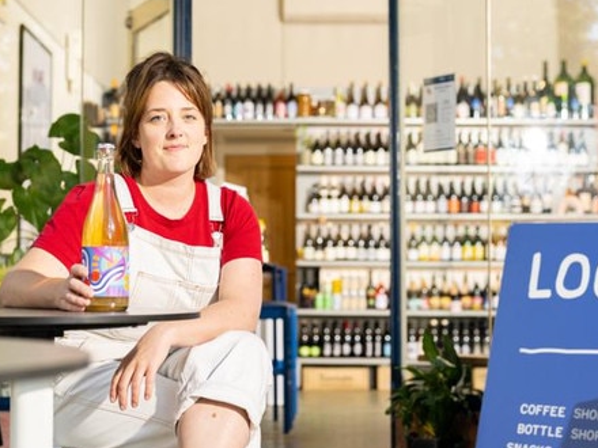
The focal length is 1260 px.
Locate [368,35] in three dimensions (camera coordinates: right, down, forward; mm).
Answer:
(625, -1680, 11240)

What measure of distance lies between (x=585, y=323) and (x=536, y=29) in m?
2.48

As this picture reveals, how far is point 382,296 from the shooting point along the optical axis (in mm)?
10055

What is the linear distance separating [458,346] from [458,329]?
105 cm

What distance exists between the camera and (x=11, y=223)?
4.93 m

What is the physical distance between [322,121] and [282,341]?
3.73 metres

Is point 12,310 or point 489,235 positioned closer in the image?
point 12,310

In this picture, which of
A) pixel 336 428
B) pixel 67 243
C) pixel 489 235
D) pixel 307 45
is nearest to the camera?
pixel 67 243

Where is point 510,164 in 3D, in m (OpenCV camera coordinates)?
(0.93, -0.26, 5.56)

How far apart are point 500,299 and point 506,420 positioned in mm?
392

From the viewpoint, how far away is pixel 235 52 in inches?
439

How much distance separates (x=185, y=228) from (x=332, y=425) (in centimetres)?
470

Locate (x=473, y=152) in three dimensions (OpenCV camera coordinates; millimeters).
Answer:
(769, -314, 5536)

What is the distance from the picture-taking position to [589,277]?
3.69 meters

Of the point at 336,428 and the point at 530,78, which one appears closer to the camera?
the point at 530,78

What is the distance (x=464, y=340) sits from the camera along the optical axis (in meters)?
7.26

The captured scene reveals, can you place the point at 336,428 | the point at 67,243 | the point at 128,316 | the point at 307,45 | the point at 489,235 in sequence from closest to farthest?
the point at 128,316
the point at 67,243
the point at 489,235
the point at 336,428
the point at 307,45

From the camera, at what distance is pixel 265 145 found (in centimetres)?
1179

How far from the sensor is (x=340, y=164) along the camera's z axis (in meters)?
10.2

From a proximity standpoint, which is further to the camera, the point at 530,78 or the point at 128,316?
the point at 530,78

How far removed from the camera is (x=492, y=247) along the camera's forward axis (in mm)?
5765

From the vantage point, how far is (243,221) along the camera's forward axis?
2.58 m

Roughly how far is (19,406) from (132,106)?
2.56 ft
